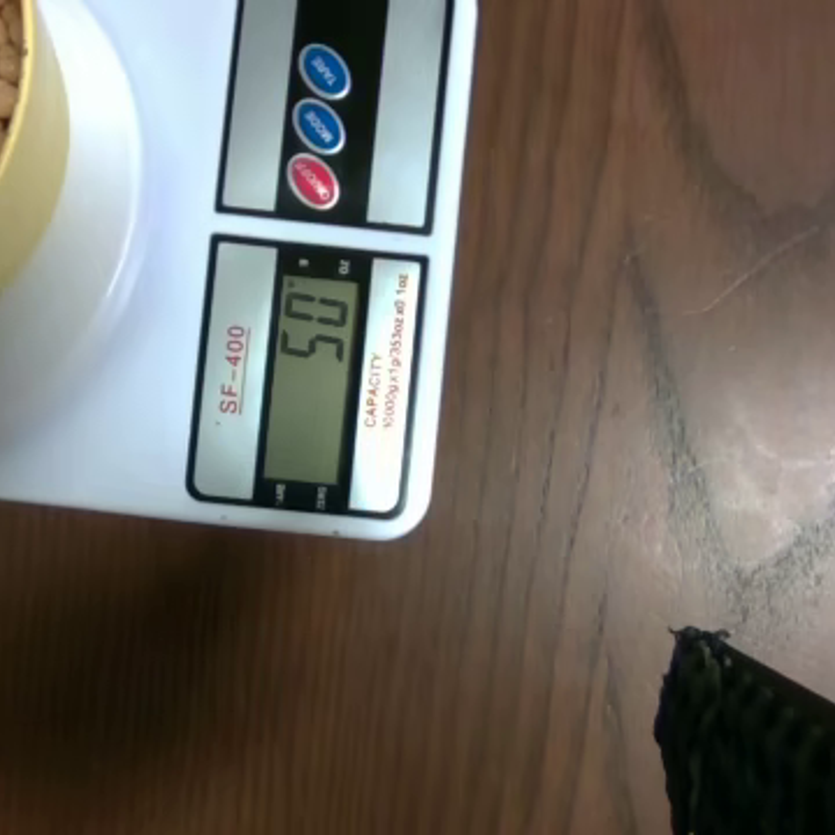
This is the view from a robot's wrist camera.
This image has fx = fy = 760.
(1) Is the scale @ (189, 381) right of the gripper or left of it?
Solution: left
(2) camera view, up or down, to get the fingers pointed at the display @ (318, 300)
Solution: up
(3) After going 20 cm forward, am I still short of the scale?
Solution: no
